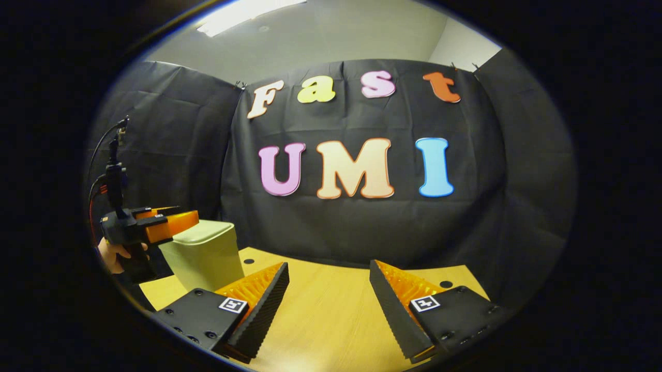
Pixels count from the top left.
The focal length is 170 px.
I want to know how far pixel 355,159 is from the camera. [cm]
Pixel 355,159 has a depth from the camera of 74.5 centimeters.

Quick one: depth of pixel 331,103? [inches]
Measured from the camera, pixel 331,103 is 30.9 inches away.

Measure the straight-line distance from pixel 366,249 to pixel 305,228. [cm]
The Euclidean distance from pixel 366,249 to pixel 305,228 measures 32.6 centimeters.

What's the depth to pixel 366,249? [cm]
Relative to the camera, pixel 366,249 sits at a depth of 76.0 centimeters.

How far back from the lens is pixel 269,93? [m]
In this image, the depth of pixel 269,93 is roughly 0.938 meters.

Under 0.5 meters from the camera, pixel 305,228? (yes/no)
no

